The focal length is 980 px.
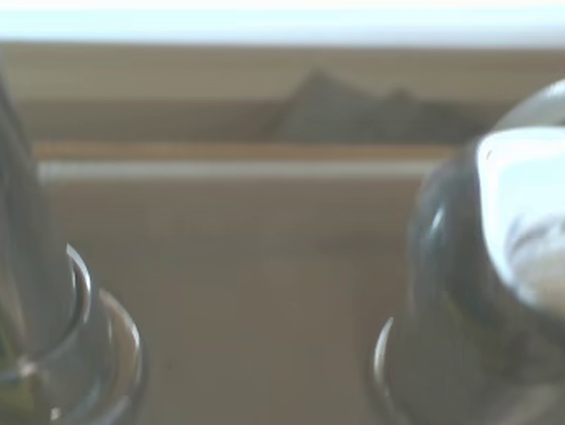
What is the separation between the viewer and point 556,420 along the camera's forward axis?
0.440m

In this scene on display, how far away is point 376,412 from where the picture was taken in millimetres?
435

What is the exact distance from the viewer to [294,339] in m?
0.448

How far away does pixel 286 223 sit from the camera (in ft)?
1.554

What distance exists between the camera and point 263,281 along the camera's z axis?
46.0 cm

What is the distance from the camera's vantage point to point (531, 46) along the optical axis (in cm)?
51.8

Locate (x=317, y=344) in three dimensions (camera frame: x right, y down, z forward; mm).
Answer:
(16, 60, 448)

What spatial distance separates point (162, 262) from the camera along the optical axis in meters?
0.460

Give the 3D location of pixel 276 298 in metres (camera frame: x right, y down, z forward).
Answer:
(-0.003, 0.040, 0.456)

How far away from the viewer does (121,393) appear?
429mm

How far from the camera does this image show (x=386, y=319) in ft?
1.501

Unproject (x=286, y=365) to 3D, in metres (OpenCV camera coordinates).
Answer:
(0.002, 0.069, 0.442)
